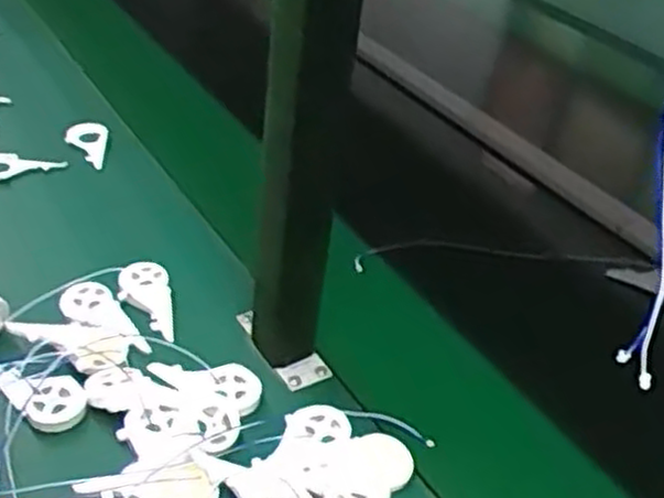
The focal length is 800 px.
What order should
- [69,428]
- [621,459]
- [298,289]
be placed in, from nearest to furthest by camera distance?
[69,428] → [298,289] → [621,459]

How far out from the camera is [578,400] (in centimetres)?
101.0

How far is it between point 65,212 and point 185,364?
0.911 feet

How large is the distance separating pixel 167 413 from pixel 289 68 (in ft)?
0.871

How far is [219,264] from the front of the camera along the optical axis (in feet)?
2.619

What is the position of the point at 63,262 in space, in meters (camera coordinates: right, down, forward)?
(-0.265, 0.014, 0.783)

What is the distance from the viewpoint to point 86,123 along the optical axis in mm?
939

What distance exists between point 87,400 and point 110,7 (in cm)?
125.4

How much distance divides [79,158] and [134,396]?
0.386 meters

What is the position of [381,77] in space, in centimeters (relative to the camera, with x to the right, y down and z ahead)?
(6.7, -23.4, 110.3)

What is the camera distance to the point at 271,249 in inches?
25.34

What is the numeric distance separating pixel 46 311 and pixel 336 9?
14.25 inches

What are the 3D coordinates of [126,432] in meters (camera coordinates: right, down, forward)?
(-0.151, 0.135, 0.585)

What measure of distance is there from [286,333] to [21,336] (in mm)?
215

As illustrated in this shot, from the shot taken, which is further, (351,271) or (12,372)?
(351,271)

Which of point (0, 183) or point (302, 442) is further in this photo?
point (0, 183)

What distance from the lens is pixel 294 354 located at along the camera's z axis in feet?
2.224

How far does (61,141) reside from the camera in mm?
922

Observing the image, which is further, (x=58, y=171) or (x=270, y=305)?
(x=58, y=171)

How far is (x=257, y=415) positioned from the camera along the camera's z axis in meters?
0.617

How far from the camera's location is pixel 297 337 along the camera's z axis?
0.674 metres

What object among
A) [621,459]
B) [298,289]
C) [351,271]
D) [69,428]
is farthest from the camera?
[621,459]

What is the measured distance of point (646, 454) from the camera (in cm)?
101.2
